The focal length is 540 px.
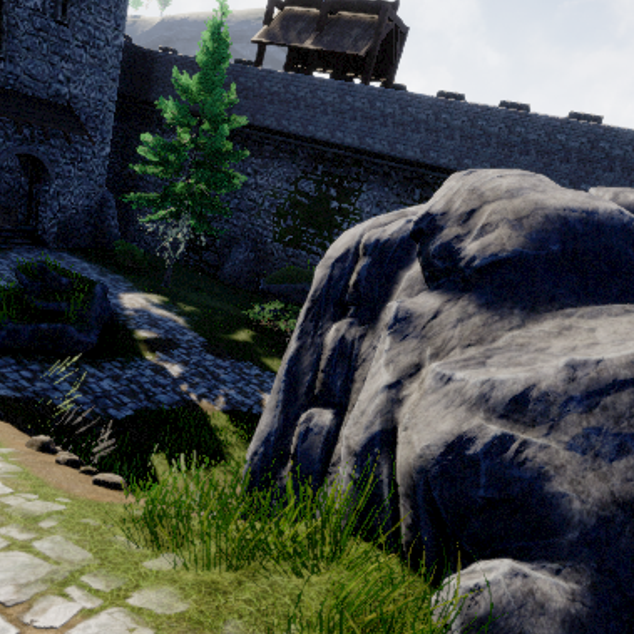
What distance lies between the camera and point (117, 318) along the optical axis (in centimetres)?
1764

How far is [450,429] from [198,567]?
5.28 feet

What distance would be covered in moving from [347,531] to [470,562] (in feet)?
2.13

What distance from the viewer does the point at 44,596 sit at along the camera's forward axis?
2292mm

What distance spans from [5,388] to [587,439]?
10.5 m

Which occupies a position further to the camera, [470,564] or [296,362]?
[296,362]

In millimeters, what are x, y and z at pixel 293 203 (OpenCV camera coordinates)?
(-1344, -5622, 28175)

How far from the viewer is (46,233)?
2538 cm

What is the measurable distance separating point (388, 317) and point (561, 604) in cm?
225

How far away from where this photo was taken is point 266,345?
19288mm

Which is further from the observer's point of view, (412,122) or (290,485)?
(412,122)

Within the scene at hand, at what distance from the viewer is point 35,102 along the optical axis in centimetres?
2301

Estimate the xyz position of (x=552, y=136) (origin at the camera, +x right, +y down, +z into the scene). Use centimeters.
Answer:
(880, -669, 2270)

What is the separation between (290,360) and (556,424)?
337 cm

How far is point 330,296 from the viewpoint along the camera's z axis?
620cm

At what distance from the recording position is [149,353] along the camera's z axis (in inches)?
600

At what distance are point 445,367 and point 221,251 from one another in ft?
91.5

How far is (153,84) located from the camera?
30.6 m

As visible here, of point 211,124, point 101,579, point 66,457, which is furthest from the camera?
point 211,124

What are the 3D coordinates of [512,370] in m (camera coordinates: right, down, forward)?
(1.12, 0.33, 3.28)

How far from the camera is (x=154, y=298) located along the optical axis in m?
21.2

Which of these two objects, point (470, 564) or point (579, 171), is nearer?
point (470, 564)

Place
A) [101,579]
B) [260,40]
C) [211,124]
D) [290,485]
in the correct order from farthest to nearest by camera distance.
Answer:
1. [260,40]
2. [211,124]
3. [290,485]
4. [101,579]
